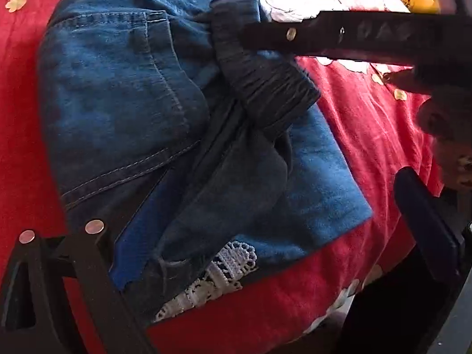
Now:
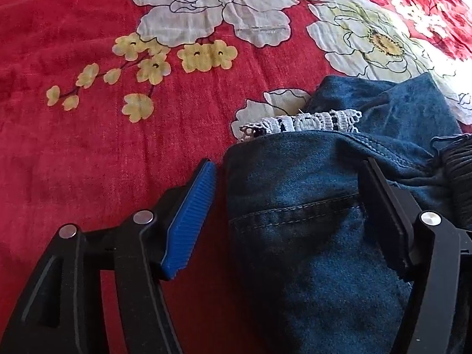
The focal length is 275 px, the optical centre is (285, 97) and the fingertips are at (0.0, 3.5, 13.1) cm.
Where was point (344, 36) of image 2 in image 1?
out of view
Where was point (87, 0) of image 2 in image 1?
out of view
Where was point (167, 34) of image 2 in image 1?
out of view
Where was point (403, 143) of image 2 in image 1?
[185, 3]
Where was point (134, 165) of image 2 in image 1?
[2, 34]
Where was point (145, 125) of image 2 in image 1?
[17, 12]
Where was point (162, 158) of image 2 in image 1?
[20, 28]
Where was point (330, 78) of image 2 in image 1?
out of view
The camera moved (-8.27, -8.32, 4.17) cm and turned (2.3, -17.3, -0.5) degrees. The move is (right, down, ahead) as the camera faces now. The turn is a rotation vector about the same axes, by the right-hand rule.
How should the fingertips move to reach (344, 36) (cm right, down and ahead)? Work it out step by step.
In image 1: out of view, so can't triangulate
Depth by eye ≈ 25.5 cm
Right of the camera ≈ 5.7 cm
Down from the camera ≈ -5.8 cm
From the fingertips = (right, down, depth) − fingertips = (5.7, -5.8, 25.5) − (0.0, 3.5, 13.1) = (5.7, -9.3, 12.4) cm
Is that point where the fingertips would close? no
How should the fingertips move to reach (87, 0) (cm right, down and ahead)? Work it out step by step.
In image 1: out of view, so can't triangulate
Depth by eye ≈ 19.7 cm
Right of the camera ≈ -18.5 cm
Down from the camera ≈ -9.0 cm
From the fingertips = (right, down, depth) − fingertips = (-18.5, -9.0, 19.7) − (0.0, 3.5, 13.1) = (-18.5, -12.5, 6.6) cm
Is that point where the fingertips would close? no
